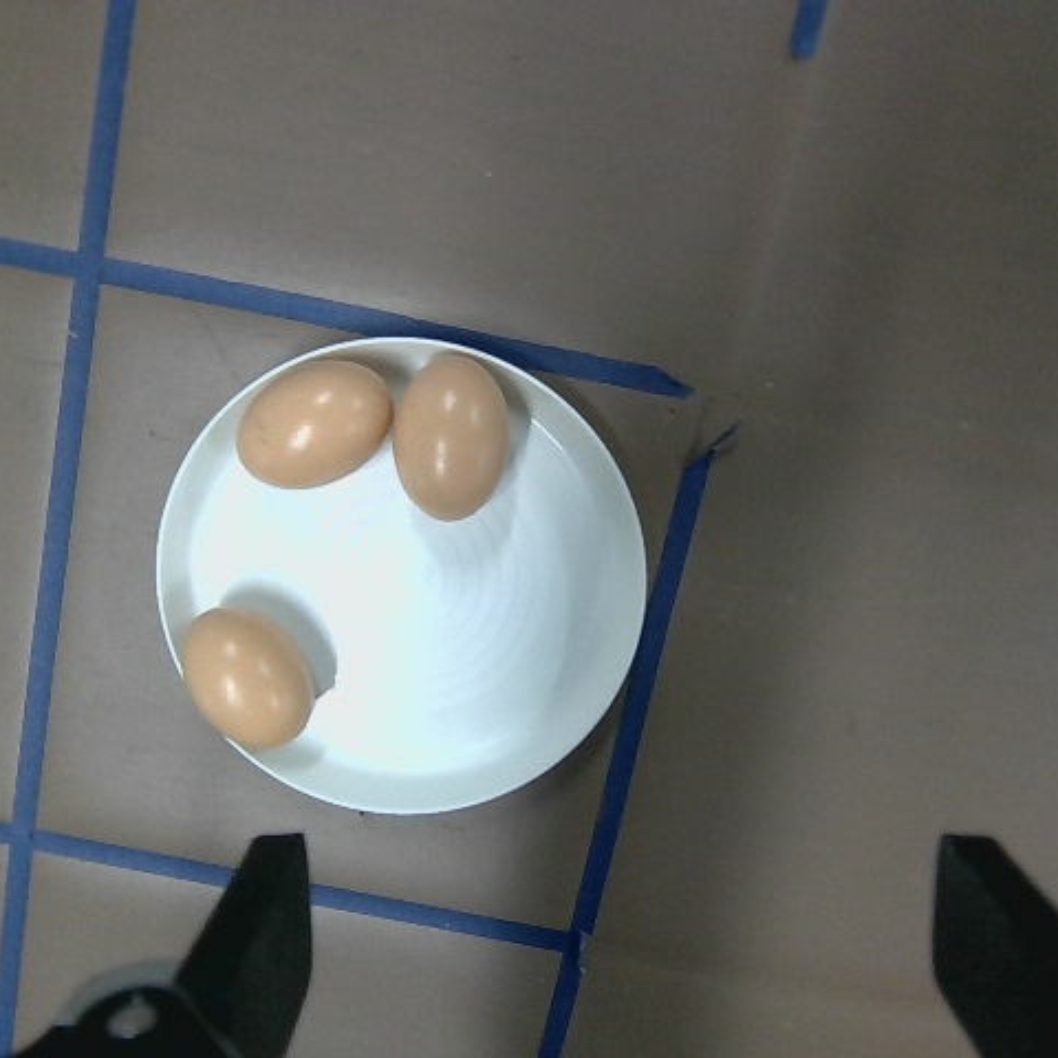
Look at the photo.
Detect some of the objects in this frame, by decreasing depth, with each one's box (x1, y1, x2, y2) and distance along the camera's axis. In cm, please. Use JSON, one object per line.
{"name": "white plate", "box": [156, 339, 646, 813], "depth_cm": 40.4}
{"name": "brown egg", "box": [181, 608, 313, 749], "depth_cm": 37.7}
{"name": "brown egg", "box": [236, 359, 392, 489], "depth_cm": 35.5}
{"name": "brown egg", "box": [392, 353, 509, 520], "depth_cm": 35.5}

